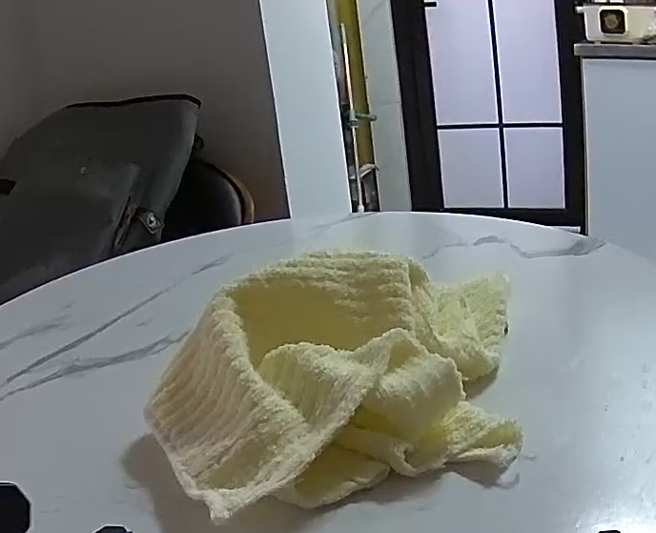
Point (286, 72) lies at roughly one hundred seven centimetres from the camera.
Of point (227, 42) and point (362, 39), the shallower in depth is point (227, 42).
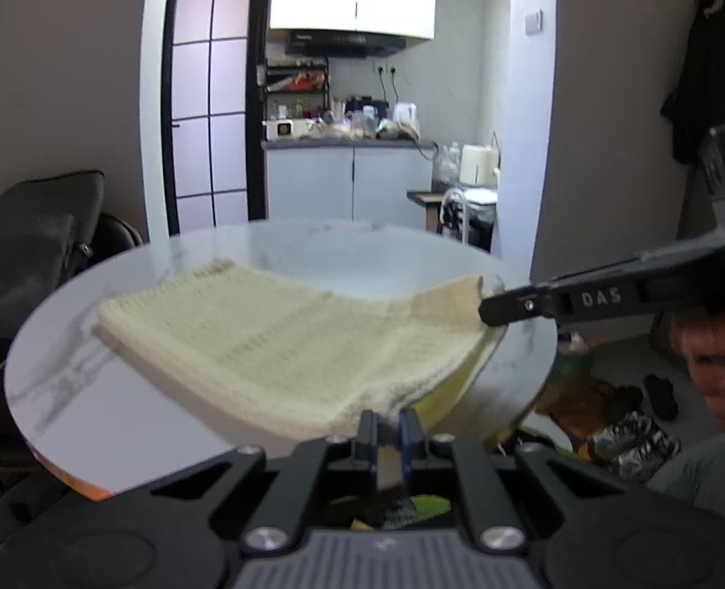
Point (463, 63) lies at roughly two hundred fifty-two centimetres from the camera.
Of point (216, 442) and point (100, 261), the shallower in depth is point (216, 442).
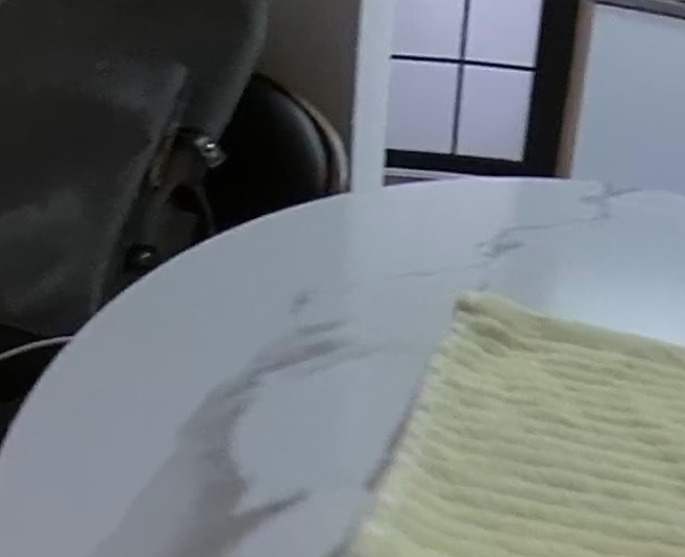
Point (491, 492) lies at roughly twenty-one centimetres from the camera.
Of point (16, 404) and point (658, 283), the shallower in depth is point (658, 283).
